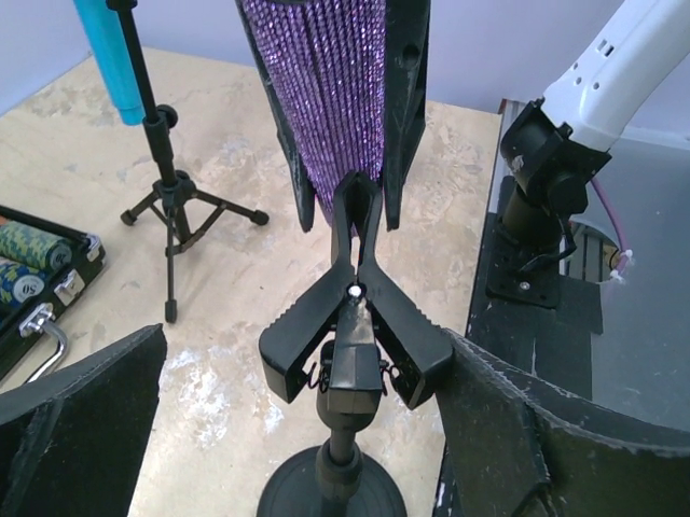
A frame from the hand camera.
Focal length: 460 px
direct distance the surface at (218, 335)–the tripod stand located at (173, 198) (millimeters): 136
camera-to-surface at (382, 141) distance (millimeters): 202
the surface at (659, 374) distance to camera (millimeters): 427
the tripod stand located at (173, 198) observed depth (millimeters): 429
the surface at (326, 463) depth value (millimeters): 226
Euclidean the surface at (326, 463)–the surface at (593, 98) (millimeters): 353
